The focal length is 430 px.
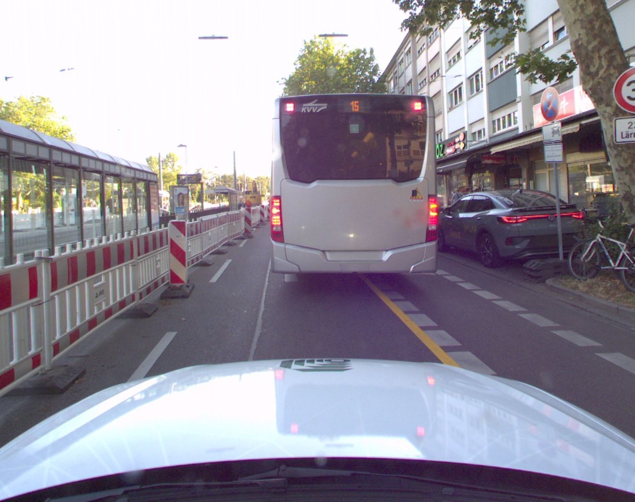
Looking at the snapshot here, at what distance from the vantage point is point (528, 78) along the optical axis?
22.9ft

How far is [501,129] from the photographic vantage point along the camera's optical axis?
69.9 feet

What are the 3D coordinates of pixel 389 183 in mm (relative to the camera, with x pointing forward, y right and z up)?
(6275, 1057, 994)

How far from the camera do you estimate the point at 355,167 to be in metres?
6.31

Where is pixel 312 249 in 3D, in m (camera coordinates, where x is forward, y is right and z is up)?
(6.44, -0.08, 0.04)

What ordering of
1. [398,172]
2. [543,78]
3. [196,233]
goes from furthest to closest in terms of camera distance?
1. [196,233]
2. [543,78]
3. [398,172]

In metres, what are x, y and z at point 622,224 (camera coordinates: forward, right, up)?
(6.33, 4.41, 0.40)

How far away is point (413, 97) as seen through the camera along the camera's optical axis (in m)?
6.26

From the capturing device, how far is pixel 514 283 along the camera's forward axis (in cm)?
770

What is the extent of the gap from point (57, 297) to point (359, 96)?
15.1ft

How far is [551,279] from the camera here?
7.33m

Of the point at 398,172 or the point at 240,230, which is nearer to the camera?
the point at 398,172

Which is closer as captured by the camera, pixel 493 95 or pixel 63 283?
pixel 63 283

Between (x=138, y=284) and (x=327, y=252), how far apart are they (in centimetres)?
268

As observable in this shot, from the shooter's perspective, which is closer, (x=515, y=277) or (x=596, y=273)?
(x=596, y=273)

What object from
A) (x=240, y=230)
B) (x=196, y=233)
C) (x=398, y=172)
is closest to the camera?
(x=398, y=172)

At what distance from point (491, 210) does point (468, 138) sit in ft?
61.2

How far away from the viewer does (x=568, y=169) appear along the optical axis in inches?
651

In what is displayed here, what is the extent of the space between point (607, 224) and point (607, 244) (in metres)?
0.29

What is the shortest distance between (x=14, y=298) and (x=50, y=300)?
0.43 meters

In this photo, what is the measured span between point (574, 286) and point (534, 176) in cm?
1438

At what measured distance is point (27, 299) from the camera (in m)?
3.44

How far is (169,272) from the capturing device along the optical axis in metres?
7.05
